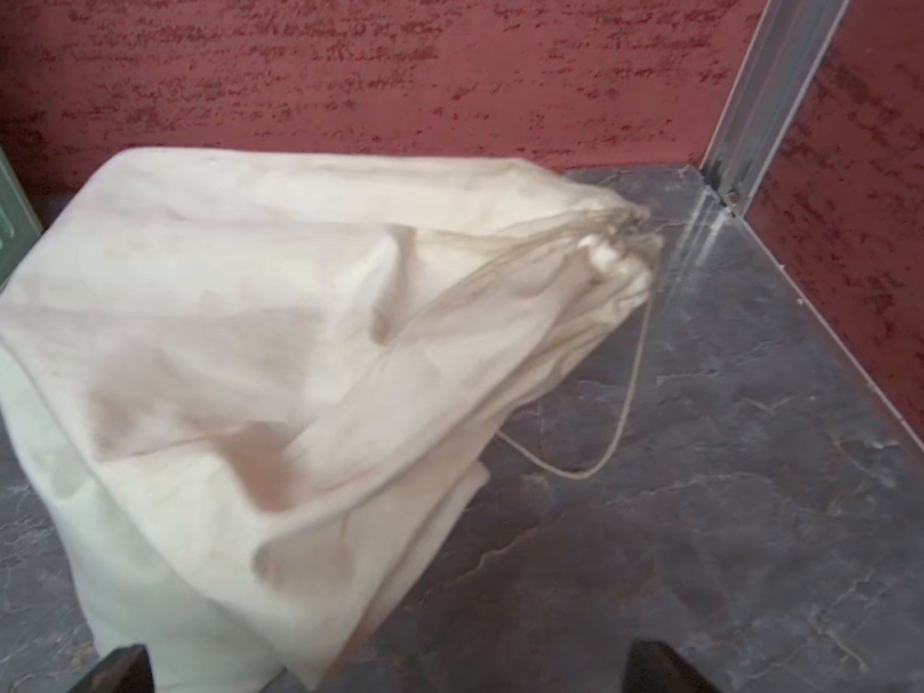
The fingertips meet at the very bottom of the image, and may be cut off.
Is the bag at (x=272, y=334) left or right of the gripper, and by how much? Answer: left by 1.3 inches
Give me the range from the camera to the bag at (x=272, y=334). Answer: approximately 6.4 inches
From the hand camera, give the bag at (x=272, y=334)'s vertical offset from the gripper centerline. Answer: up by 0.9 inches
